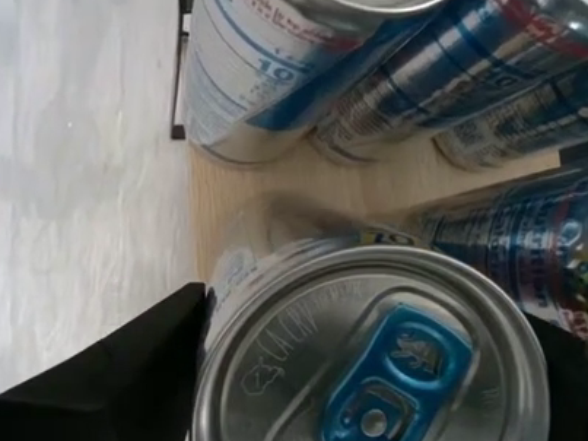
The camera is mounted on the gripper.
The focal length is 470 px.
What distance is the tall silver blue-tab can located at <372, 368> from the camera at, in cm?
About 7.1 cm
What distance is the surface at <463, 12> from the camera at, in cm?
About 11.0 cm
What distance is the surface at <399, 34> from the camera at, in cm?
About 9.2 cm
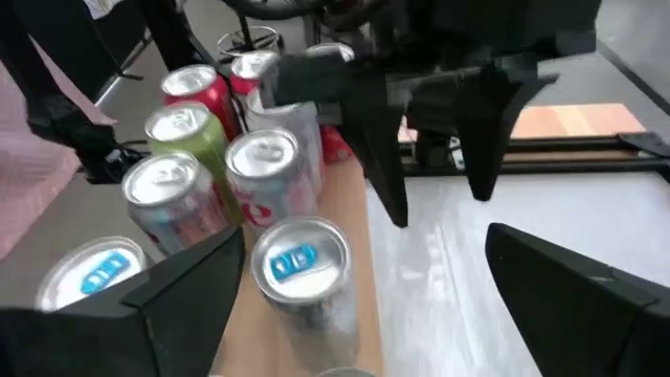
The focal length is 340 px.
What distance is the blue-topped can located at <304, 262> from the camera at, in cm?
About 17.9 cm
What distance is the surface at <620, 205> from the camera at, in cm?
About 50.5 cm
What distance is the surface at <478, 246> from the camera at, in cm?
About 48.2 cm
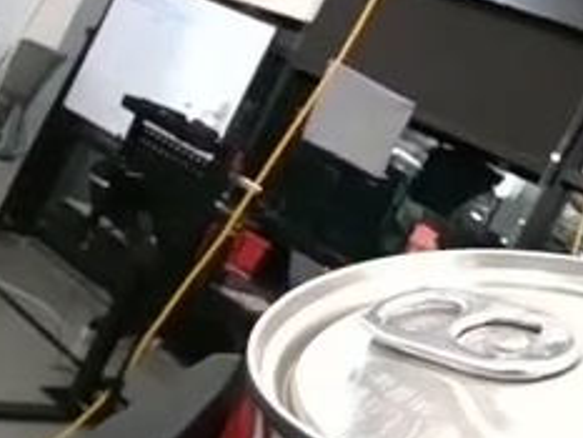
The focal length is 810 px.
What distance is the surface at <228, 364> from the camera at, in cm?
About 10.3 cm
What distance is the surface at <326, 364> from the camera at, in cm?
About 8.5 cm
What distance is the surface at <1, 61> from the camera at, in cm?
About 489.0 cm
